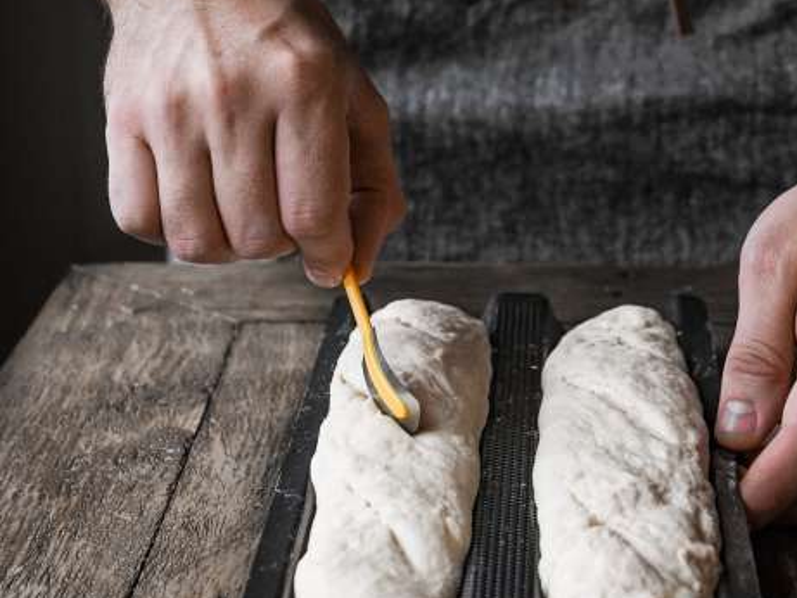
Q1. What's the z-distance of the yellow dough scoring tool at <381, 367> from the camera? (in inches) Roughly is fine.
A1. 30 in

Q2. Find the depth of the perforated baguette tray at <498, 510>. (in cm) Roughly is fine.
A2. 73 cm

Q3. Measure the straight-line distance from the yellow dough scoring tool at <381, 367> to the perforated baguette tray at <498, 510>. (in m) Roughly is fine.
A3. 0.08 m

